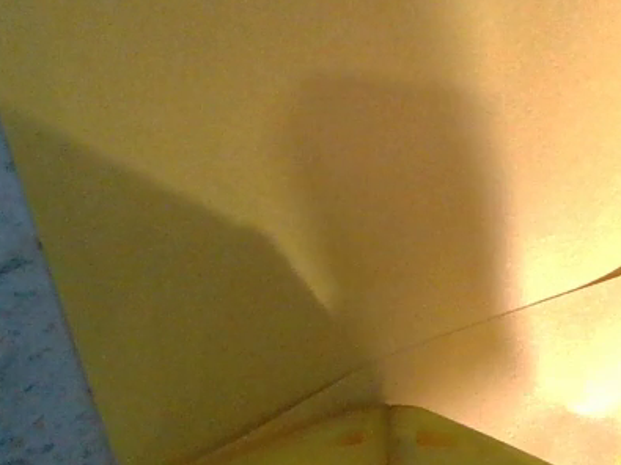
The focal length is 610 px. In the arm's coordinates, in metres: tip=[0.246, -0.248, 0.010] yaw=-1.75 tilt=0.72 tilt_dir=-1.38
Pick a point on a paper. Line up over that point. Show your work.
Paper: at (327, 91)
Going straight down, the gripper lands at: (378, 434)
Offset right in the picture ≈ -0.009 m
Offset up in the picture ≈ 0.052 m
Picture right, in the arm's axes = (cos(yaw), sin(yaw)) = (cos(-1.75), sin(-1.75)) = (-0.178, -0.984)
Picture up, in the arm's axes = (-sin(yaw), cos(yaw)) = (0.984, -0.178)
Move = offset right × picture right + offset up × picture up = -0.009 × (-0.178, -0.984) + 0.052 × (0.984, -0.178) = (0.053, 0.000) m
New position = tip + move = (0.246, -0.248) + (0.053, 0.000) = (0.299, -0.248) m
Length of the move = √(0.053² + 0.000²) = 0.053 m
Lined up before moving (within 0.02 m)? 0.053 ≥ 0.02, so no
